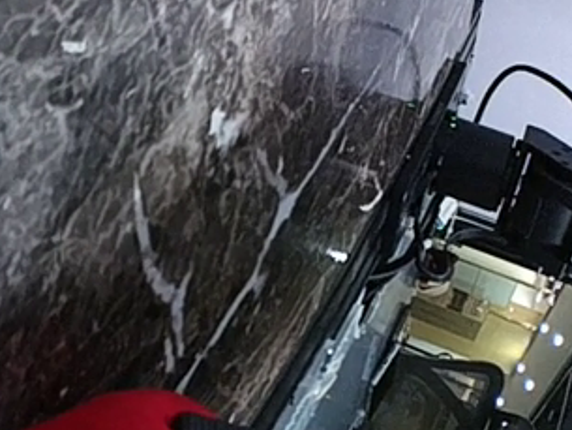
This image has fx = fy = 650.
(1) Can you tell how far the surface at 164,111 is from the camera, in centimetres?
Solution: 12.3 centimetres
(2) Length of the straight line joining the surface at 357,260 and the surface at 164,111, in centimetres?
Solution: 27.4 centimetres
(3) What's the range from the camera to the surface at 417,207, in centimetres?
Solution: 45.7 centimetres
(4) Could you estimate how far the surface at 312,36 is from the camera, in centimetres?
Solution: 18.7 centimetres
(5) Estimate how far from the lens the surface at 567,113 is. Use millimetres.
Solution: 633 millimetres
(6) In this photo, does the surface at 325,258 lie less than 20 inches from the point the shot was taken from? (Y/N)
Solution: Y
